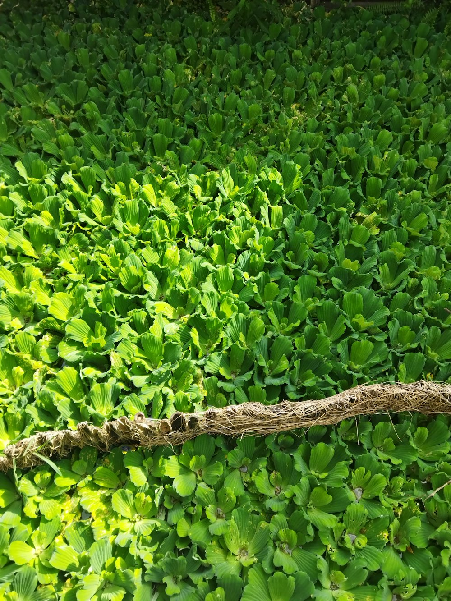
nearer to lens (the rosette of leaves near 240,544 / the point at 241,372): The rosette of leaves near 240,544
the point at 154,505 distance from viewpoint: 1.2 metres
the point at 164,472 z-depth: 1.2 metres
